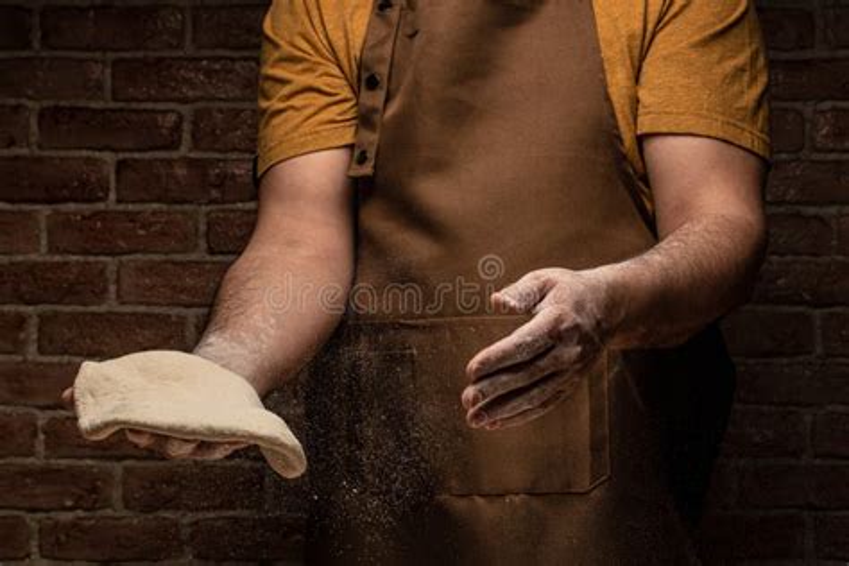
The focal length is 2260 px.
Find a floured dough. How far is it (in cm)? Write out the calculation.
Pixel: (181, 403)
Opposite edges: (76, 378), (300, 443)
Apparent size = sqrt((300 - 76)**2 + (443 - 378)**2) = 233 px
Physical size ~ 22.0 cm
Depth = focal length * physical size / apparent size = 2260 * 22.0 / 233 = 213.4 cm
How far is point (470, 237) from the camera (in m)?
2.460
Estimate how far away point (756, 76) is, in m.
2.460
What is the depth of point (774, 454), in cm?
297.3
